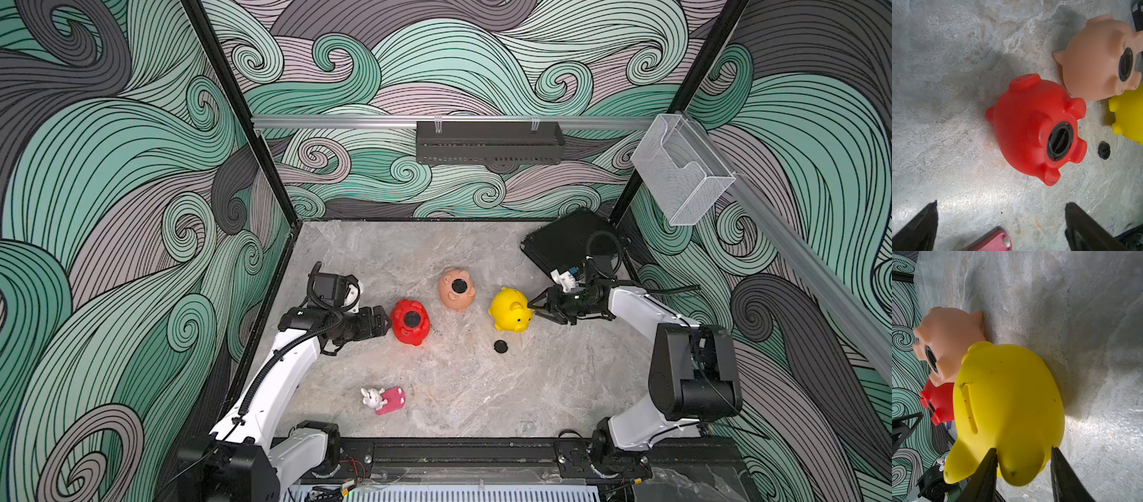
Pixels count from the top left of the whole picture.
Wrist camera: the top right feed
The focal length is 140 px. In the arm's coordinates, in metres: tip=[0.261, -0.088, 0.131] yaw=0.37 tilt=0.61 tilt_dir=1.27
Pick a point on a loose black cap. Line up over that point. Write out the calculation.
Loose black cap: at (1104, 150)
Spot straight below the gripper: (967, 164)
Error right in the image ≈ 0.323 m
Error up in the image ≈ -0.002 m
Image right, in the arm's axes = (cos(yaw), sin(yaw)) = (cos(0.37), sin(0.37)) = (0.932, 0.362)
Image up, in the arm's axes = (-sin(yaw), cos(yaw)) = (-0.362, 0.932)
Move = error right · image right + error up · image up = 0.323 · (0.932, 0.362) + (-0.002) · (-0.362, 0.932) = (0.302, 0.115) m
Target = tip + move = (0.261, -0.088) + (0.302, 0.115) = (0.563, 0.027) m
Length of the move = √(0.302² + 0.115²) = 0.323 m
Lined up already (within 0.02 m)? 0.323 ≥ 0.02, so no
